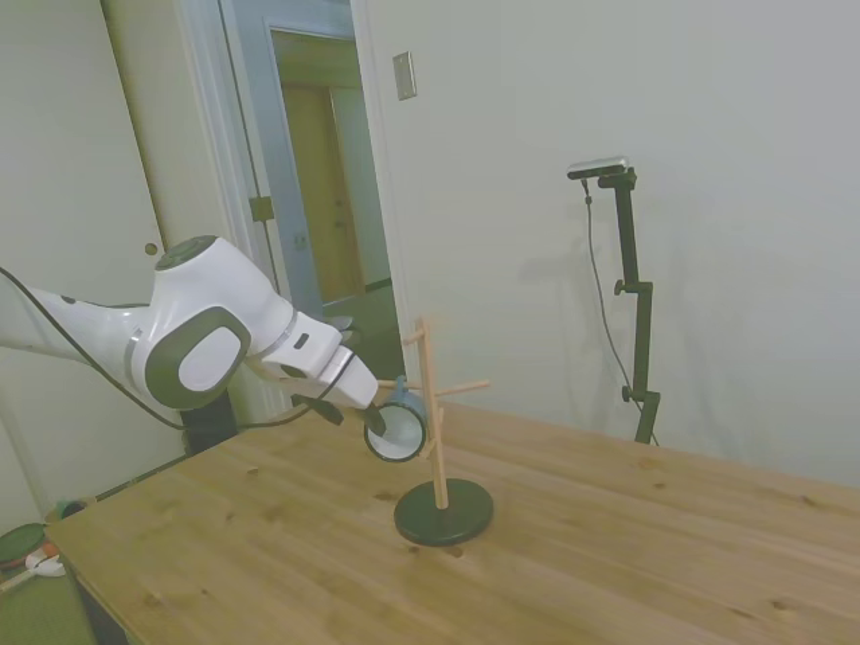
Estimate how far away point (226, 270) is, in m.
0.547
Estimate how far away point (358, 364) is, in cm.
62.3
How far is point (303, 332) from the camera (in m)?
0.614
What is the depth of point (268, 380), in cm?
73.8
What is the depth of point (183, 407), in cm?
53.0
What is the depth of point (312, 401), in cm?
74.7
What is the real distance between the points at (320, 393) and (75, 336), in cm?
27.0
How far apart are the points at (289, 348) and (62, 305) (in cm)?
22.7
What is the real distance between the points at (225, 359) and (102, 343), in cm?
14.5
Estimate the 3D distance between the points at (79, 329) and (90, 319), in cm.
1.5
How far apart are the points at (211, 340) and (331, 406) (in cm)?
28.0
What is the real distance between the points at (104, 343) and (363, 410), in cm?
30.4
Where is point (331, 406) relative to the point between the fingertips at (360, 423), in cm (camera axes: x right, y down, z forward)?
-4.4, -2.4, 0.7
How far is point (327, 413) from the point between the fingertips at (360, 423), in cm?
5.1
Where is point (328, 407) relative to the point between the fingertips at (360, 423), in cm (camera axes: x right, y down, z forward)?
-4.7, -2.3, 0.3
